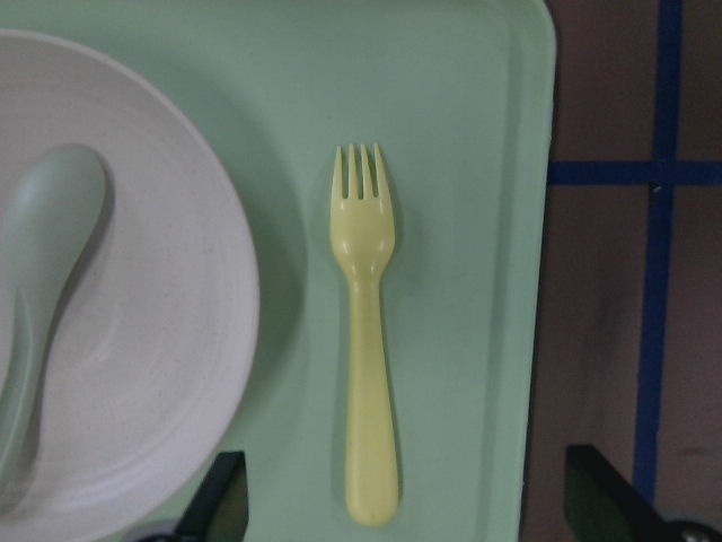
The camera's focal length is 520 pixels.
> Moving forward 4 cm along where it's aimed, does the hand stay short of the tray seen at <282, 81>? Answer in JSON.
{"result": true}
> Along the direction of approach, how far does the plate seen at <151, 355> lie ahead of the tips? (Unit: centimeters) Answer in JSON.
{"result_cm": 7.7}
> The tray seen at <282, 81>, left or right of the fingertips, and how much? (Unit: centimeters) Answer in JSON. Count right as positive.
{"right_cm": -4.8}
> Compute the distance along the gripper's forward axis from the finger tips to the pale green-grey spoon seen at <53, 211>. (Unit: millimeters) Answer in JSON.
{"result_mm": 77}
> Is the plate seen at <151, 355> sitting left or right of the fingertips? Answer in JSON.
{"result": "left"}
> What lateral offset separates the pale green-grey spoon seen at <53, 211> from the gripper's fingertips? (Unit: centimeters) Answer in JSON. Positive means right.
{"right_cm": -14.9}
